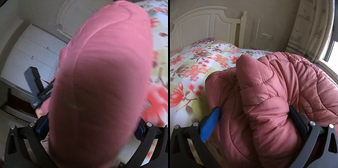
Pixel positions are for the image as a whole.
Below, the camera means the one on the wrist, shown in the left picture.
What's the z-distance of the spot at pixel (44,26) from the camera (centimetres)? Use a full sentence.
From the viewpoint of this photo, the spot at pixel (44,26) is 148.3 cm away.

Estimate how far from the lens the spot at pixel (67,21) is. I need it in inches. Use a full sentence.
The spot at pixel (67,21) appears at a camera distance of 48.2 in.

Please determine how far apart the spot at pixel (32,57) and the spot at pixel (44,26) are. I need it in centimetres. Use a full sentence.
The spot at pixel (32,57) and the spot at pixel (44,26) are 85.8 cm apart.

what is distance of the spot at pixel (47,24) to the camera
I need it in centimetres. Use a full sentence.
From the viewpoint of this photo, the spot at pixel (47,24) is 140.3 cm away.

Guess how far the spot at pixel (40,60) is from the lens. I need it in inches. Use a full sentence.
The spot at pixel (40,60) sits 70.0 in from the camera.

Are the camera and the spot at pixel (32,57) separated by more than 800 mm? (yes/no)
yes

